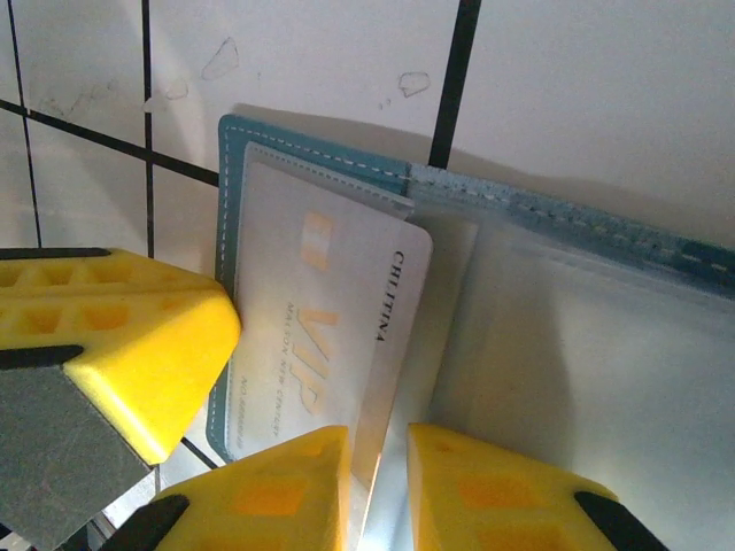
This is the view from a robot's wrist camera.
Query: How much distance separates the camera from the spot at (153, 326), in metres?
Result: 0.099 metres from the camera.
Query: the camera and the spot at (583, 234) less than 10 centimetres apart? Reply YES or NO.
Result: YES
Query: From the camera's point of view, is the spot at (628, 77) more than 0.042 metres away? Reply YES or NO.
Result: YES
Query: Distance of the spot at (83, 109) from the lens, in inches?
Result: About 6.3 inches from the camera.
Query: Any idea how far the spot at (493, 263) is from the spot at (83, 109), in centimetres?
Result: Just about 15.9 centimetres.
